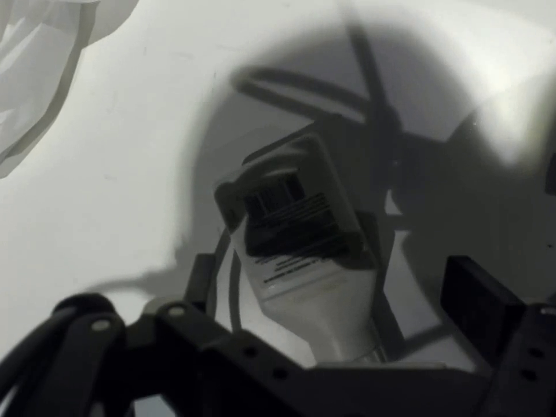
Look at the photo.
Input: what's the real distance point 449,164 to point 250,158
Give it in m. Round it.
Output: 0.10m.
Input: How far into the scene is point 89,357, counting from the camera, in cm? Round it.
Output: 9cm.
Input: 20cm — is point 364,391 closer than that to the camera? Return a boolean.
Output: True
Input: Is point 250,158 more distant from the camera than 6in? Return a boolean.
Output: True
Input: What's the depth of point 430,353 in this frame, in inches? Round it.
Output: 8in.
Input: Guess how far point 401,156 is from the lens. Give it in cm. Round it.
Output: 21cm.
